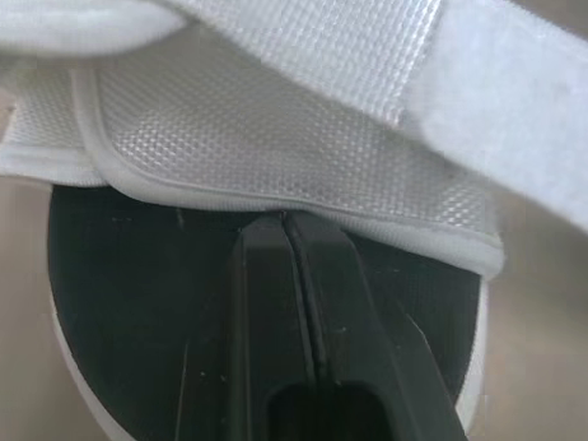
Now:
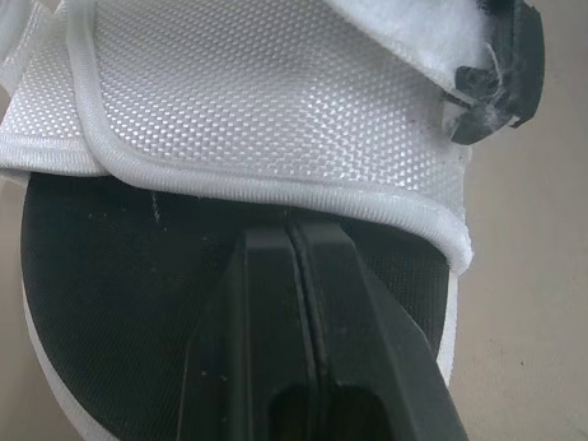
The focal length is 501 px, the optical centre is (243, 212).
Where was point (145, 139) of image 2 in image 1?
moved
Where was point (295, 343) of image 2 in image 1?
on the gripper
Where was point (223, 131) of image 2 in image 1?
moved
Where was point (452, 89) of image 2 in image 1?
moved
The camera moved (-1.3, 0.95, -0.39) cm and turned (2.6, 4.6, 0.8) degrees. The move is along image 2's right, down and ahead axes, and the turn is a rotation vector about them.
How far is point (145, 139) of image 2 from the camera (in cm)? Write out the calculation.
In image 1: it moved, so can't triangulate
Depth by eye ≈ 9.4 cm
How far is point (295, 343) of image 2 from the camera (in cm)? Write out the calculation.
In image 1: it moves with the camera, so can't triangulate
Depth by eye ≈ 5.9 cm
